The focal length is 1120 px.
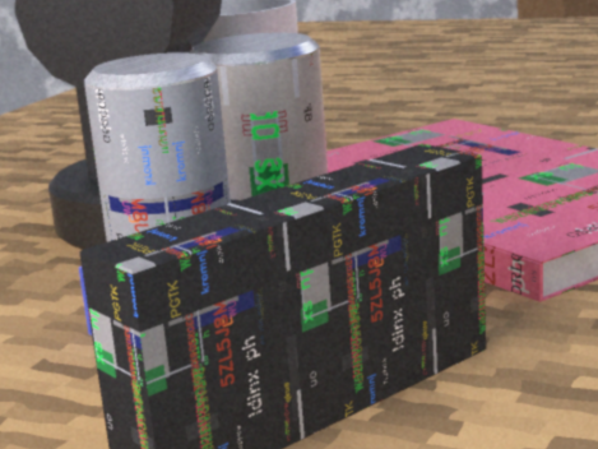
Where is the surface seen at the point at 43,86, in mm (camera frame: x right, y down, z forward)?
(-652, -354, 2867)

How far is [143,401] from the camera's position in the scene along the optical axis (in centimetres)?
37.4

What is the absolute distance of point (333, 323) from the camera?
1.378ft

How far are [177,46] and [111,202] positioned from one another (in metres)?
0.21

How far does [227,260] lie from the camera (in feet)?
1.25

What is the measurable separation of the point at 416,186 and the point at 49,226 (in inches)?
13.25

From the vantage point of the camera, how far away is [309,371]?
1.367ft

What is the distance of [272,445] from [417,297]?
86 millimetres

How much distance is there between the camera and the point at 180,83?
429 mm

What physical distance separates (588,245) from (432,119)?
1.206 ft

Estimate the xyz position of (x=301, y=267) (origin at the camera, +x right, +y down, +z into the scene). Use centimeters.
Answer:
(0.1, 1.5, 40.4)

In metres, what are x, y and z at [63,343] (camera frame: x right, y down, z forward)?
(-0.111, 0.056, 0.526)

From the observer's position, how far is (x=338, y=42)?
1282 millimetres

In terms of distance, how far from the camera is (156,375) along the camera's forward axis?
0.37 metres

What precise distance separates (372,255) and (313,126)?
136mm

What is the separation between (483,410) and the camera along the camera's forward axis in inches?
17.09

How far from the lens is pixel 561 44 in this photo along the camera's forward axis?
1162mm
